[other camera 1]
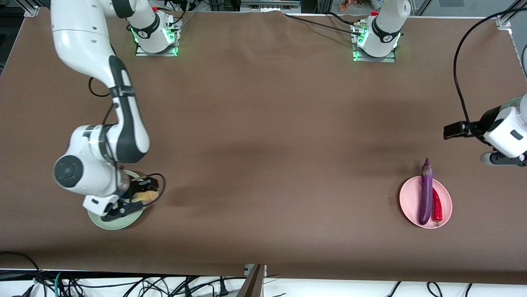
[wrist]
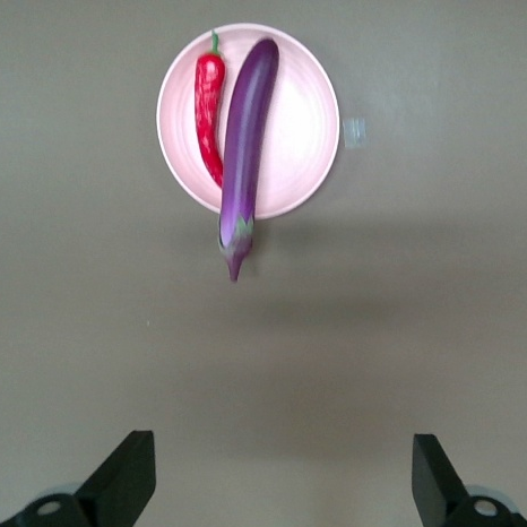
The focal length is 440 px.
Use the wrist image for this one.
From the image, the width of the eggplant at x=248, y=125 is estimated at 1.4 inches.
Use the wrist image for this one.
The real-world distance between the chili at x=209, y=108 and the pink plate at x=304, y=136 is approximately 4.1 inches.
